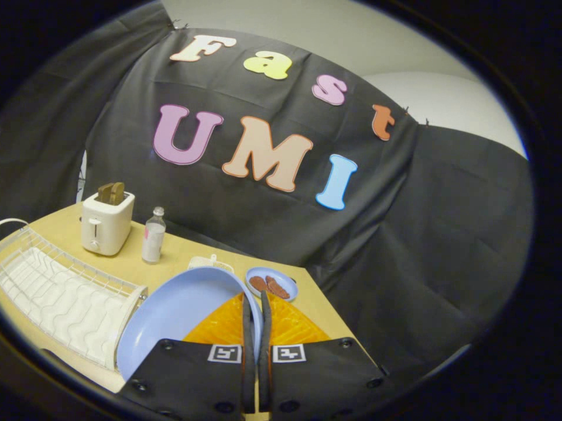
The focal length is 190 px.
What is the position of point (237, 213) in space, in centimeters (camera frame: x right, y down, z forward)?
(-18.6, 1.5, 81.9)

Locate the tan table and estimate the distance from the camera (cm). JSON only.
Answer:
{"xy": [184, 252], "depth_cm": 58.7}

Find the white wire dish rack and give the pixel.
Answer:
(55,292)

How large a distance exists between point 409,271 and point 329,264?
0.45 metres

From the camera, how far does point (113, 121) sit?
53.3 cm

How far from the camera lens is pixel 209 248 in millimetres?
685

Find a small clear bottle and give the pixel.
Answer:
(153,235)

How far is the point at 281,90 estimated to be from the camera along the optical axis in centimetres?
72.5

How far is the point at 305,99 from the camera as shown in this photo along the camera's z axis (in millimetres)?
760

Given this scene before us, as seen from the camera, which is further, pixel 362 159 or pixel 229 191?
pixel 362 159

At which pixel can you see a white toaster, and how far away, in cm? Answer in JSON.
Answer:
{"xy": [106, 225], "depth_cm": 33.3}

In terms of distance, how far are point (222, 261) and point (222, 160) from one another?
46.7 centimetres

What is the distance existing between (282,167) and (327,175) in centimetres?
22.2

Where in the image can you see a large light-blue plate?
(171,318)

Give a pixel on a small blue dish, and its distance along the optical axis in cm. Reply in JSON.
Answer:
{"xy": [273, 283], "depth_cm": 60.7}

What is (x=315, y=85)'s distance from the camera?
2.477 ft

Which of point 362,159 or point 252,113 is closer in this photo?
point 252,113

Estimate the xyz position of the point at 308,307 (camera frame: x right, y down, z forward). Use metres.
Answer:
(0.103, 0.371, 0.563)

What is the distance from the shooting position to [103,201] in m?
0.36

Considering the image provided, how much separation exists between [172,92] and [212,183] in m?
0.55

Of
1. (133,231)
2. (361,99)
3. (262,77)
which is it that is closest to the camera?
(133,231)

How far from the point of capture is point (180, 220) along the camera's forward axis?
766mm

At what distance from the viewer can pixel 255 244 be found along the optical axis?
870mm
